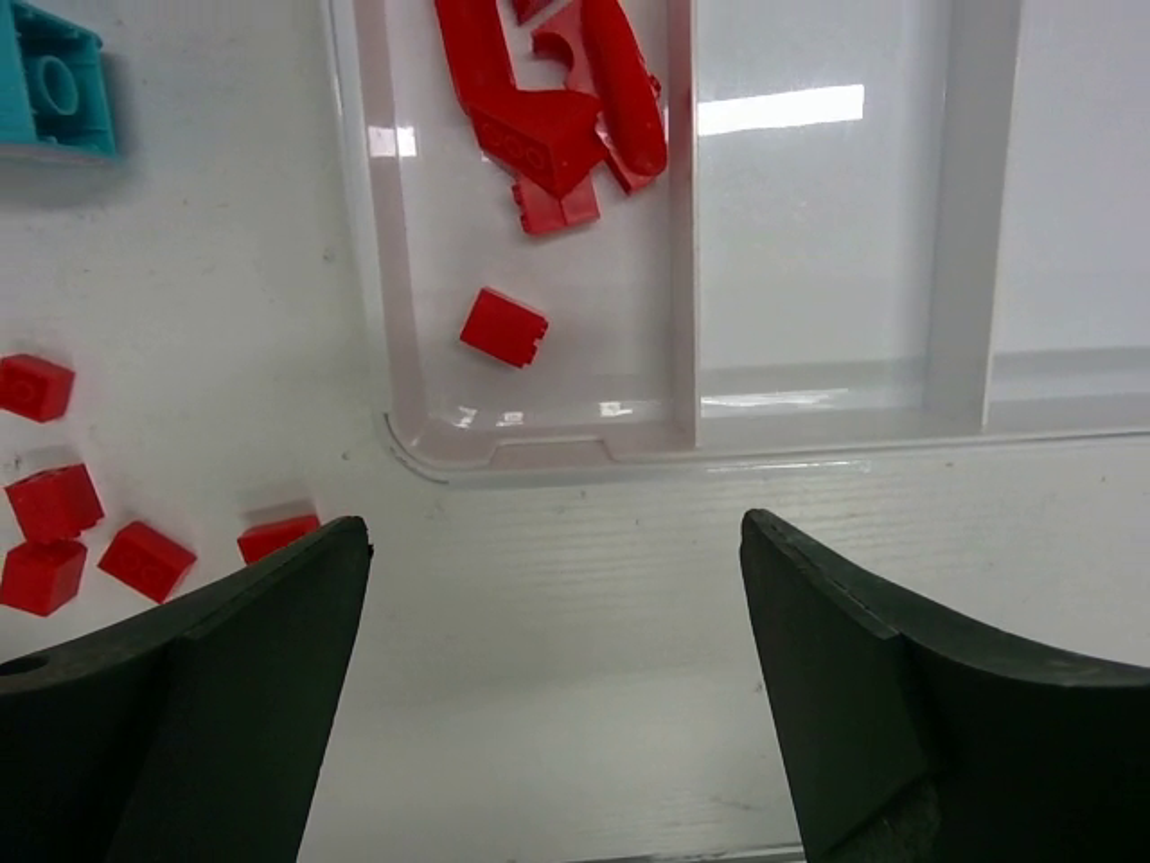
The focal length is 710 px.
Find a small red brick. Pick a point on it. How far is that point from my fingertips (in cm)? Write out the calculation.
Where the fingertips would meet: at (553, 528), depth ≈ 14.9 cm
Small red brick: at (141, 556), depth ≈ 22.9 cm
Forward = object depth - fingertip depth = 22.9 - 14.9 = 8.0 cm
Right of the fingertips ≈ -13.7 cm
Down from the fingertips ≈ 2.0 cm
Total distance = √(forward² + right² + down²) = √(8.0² + (-13.7)² + 2.0²) = 16.0 cm
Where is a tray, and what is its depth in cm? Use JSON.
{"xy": [884, 252], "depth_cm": 21.1}
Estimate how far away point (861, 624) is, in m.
0.086
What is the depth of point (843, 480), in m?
0.238
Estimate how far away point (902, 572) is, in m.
0.248
